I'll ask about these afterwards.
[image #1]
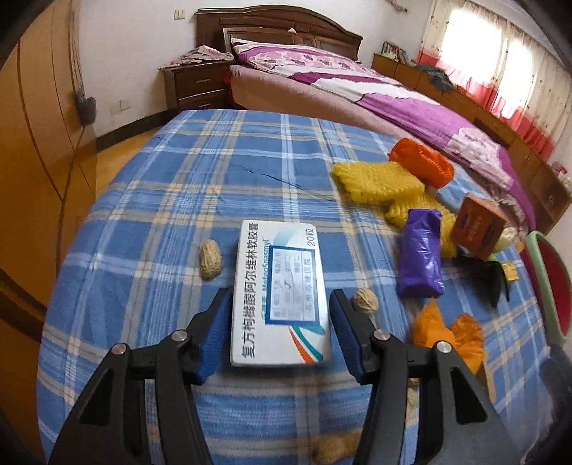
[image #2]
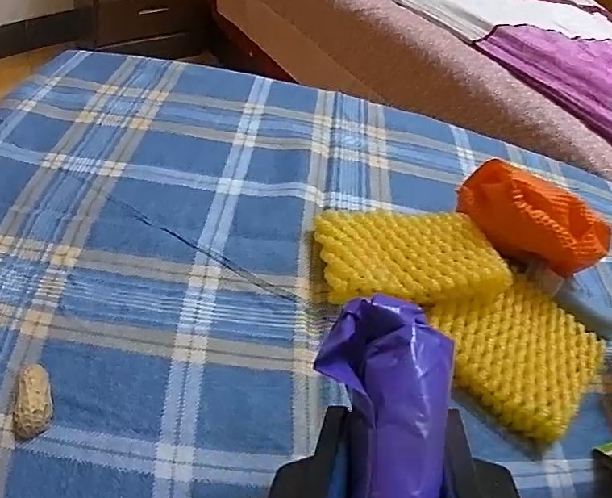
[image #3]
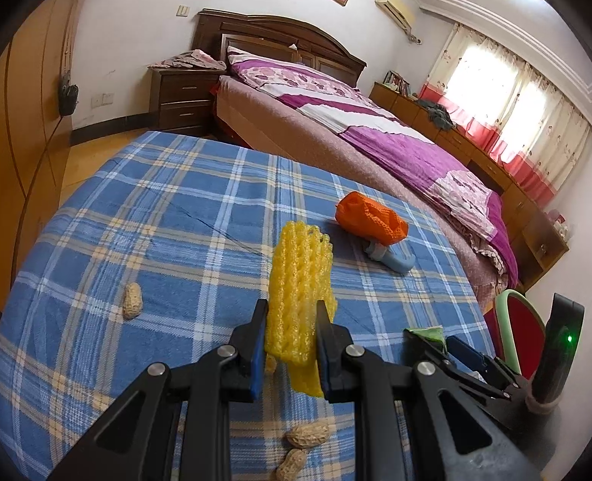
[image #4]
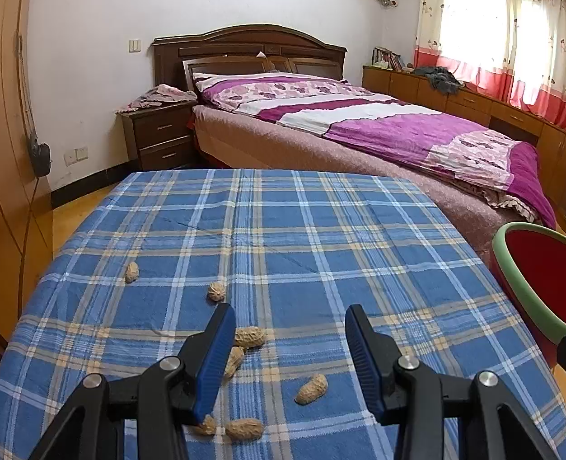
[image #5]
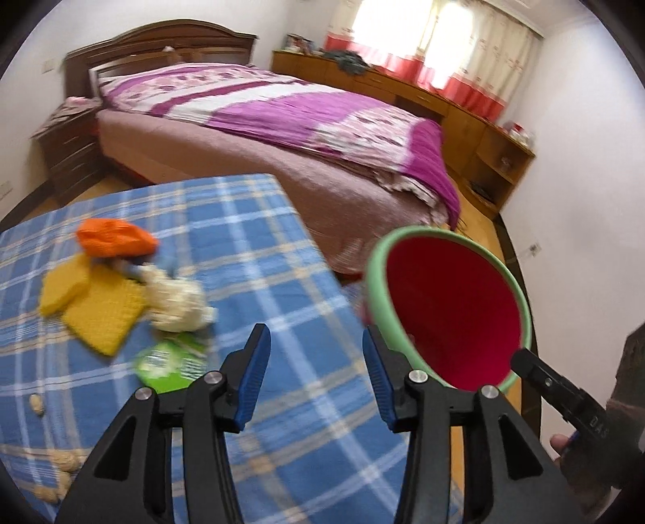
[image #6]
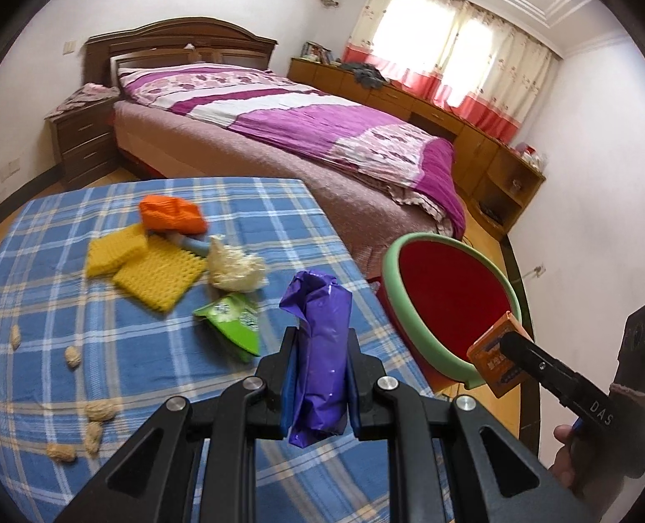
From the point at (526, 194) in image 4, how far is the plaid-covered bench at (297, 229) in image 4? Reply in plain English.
Straight-line distance, the point at (526, 194) in image 4 to the plaid-covered bench at (297, 229) in image 4: 28.3 in.

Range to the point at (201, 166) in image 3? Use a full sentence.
Along the camera's viewing axis, the point at (201, 166) in image 3 is 10.8 in out.

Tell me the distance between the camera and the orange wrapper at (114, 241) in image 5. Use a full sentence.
Relative to the camera, the orange wrapper at (114, 241) in image 5 sits at a depth of 6.5 in.

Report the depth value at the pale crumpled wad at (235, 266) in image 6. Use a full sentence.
By my estimate, the pale crumpled wad at (235, 266) in image 6 is 8.8 in from the camera.

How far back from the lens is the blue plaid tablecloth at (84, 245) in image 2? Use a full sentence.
From where the picture was taken, the blue plaid tablecloth at (84, 245) in image 2 is about 8.5 in away.

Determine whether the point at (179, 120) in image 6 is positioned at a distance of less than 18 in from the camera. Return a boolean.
false

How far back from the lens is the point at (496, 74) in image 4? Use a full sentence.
The distance between the lens and the point at (496, 74) in image 4 is 81.3 in.

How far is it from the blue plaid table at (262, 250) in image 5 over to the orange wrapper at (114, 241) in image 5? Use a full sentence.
In the real scene, the blue plaid table at (262, 250) in image 5 and the orange wrapper at (114, 241) in image 5 are separated by 6.2 in, point to point.

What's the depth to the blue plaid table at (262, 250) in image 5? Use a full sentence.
The blue plaid table at (262, 250) in image 5 appears at a camera distance of 10.5 in.

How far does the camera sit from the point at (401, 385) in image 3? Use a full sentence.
The point at (401, 385) in image 3 sits 2.5 in from the camera.

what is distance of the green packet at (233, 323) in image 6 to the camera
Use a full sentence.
Measured from the camera, the green packet at (233, 323) in image 6 is 7.8 in away.

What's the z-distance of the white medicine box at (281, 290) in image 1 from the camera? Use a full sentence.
The estimated depth of the white medicine box at (281, 290) in image 1 from the camera is 4.4 in.

